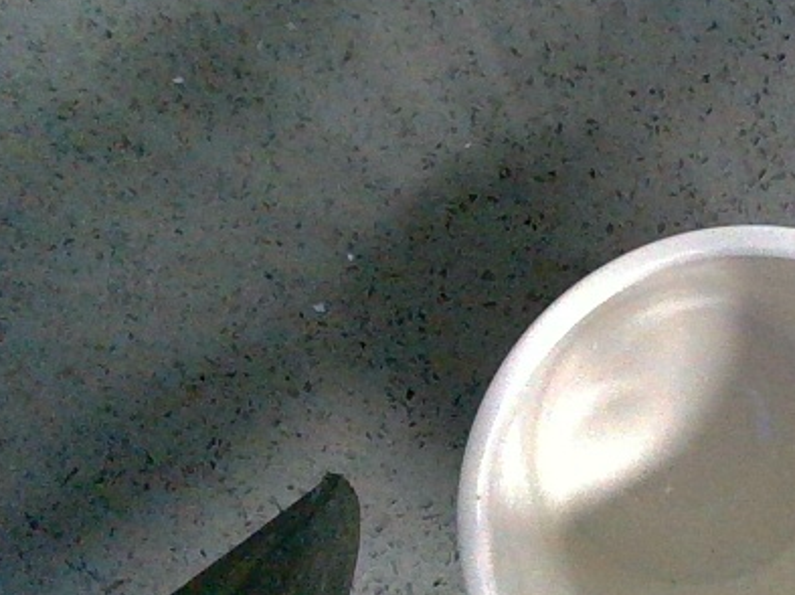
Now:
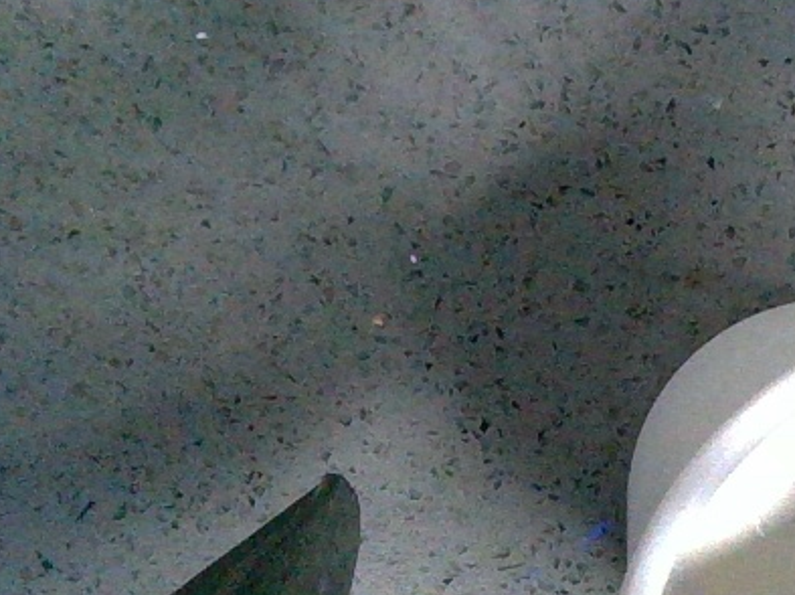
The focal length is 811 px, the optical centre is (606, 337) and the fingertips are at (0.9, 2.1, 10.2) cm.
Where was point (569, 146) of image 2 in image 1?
[477, 163]
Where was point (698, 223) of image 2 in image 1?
[583, 222]
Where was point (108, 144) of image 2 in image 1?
[99, 168]
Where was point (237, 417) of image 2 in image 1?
[201, 393]
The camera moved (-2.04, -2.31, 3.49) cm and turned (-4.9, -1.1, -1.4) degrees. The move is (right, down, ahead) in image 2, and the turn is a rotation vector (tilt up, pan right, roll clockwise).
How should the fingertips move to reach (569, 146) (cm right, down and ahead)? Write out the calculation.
Same point in image 1: (477, 163)
Lens distortion: small
Corrected for the turn = (477, 163) rotated by (4.9, 1.1, 1.4) degrees = (495, 87)
Disparity in x = 495 - 569 = -74 px
Pixels from centre = 495 - 606 = -111 px
Depth = (focal length × move right - pixels from centre × move ahead) / disparity = (811 × (-2.04) - (-111) × 3.49) / (-74) = (-1654.44 - (-387.39)) / (-74) = -1267.05 / (-74) = 17.1 cm
Right of the camera = (x - centre x) × depth / focal length = (569 - 606) × 17.1 / 811 = -0.8 cm
Down from the camera = (y - centre y) × depth / focal length = (146 - 337) × 17.1 / 811 = -4.0 cm
Offset = (right, down, depth) - fingertips = (-0.8, -4.0, 17.1) - (0.9, 2.1, 10.2) = (-1.7, -6.1, 6.9) cm
If I closed now, would that point be between the fingertips? no
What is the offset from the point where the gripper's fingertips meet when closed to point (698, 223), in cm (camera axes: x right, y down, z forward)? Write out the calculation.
Same point in image 1: (583, 222)
Lens distortion: small
Corrected for the turn = (583, 222) rotated by (4.9, 1.1, 1.4) degrees = (602, 150)
Disparity in x = 602 - 698 = -96 px
Pixels from centre = 602 - 606 = -4 px
Depth = (focal length × move right - pixels from centre × move ahead) / disparity = (811 × (-2.04) - (-4) × 3.49) / (-96) = (-1654.44 - (-13.96)) / (-96) = -1640.48 / (-96) = 17.1 cm
Right of the camera = (x - centre x) × depth / focal length = (698 - 606) × 17.1 / 811 = 1.9 cm
Down from the camera = (y - centre y) × depth / focal length = (223 - 337) × 17.1 / 811 = -2.4 cm
Offset = (right, down, depth) - fingertips = (1.9, -2.4, 17.1) - (0.9, 2.1, 10.2) = (1.0, -4.5, 6.9) cm
If I closed now, would that point be between the fingertips? no
